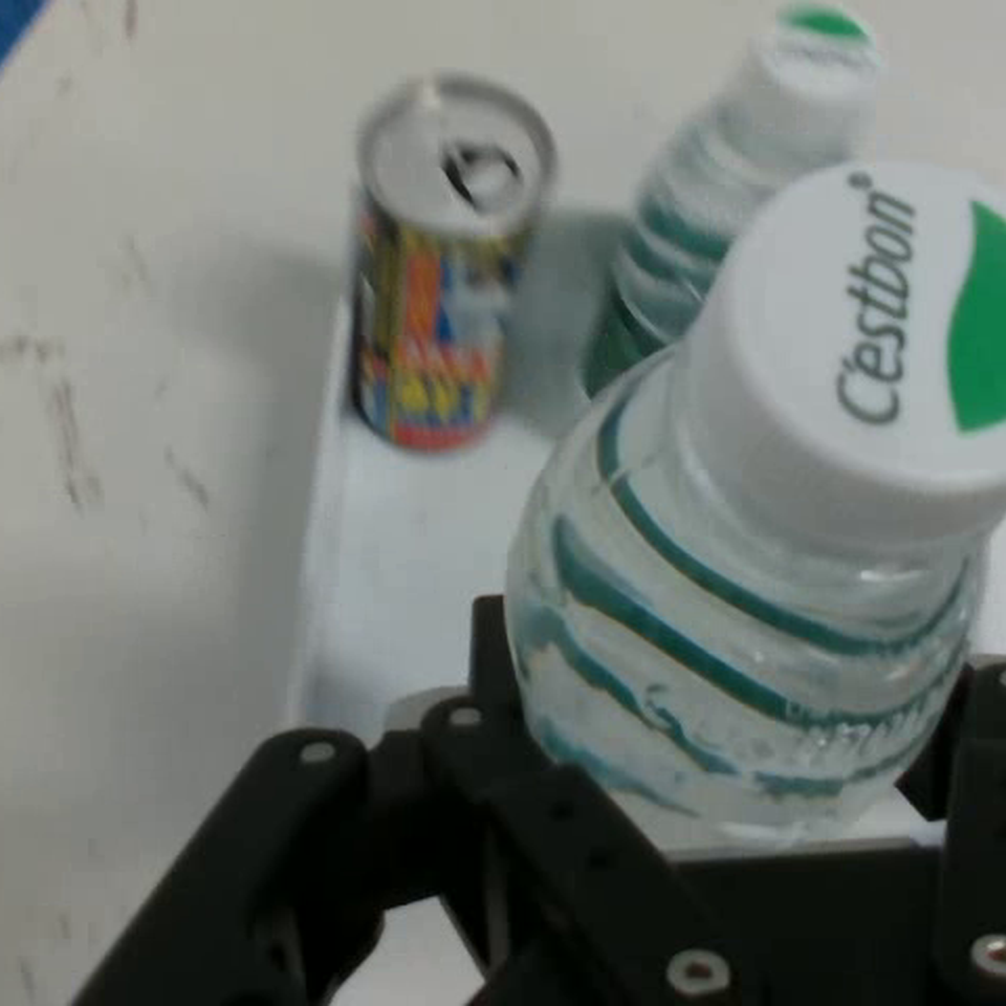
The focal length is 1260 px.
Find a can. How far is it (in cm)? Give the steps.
Location: (457, 162)
Edges: (356, 259), (519, 266)
Apparent size = √((519 - 356)² + (266 - 259)²) = 163 px
Real size ≈ 4.6 cm
Distance from the camera = focal length × real size / apparent size = 1260 × 4.6 / 163 = 35.6 cm
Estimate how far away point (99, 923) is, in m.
0.377
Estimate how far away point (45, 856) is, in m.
0.384
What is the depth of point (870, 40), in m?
0.293
